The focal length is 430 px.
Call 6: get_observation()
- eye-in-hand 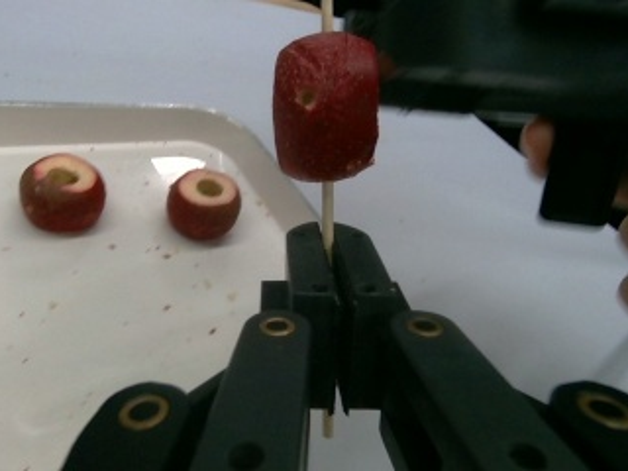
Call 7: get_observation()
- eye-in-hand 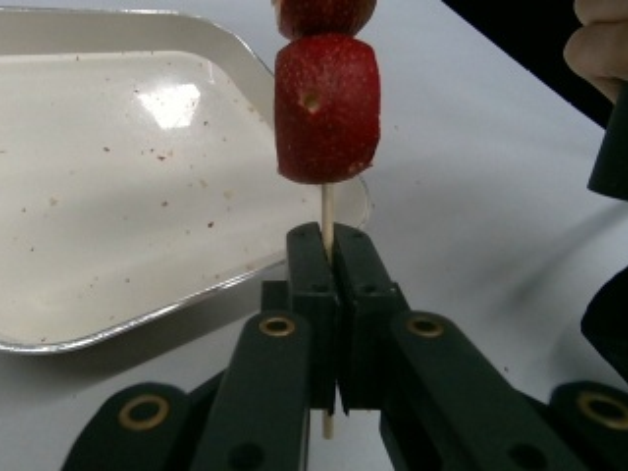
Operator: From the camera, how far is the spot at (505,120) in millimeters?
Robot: 335 millimetres.
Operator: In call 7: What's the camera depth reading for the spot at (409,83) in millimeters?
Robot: 311 millimetres.
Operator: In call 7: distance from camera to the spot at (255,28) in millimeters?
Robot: 275 millimetres.
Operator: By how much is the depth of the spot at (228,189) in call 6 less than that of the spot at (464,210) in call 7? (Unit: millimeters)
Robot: 57 millimetres.
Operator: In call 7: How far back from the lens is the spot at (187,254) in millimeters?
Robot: 144 millimetres.
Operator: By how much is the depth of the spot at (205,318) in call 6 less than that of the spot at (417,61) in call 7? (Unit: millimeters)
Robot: 189 millimetres.
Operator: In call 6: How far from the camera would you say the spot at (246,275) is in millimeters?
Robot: 176 millimetres.
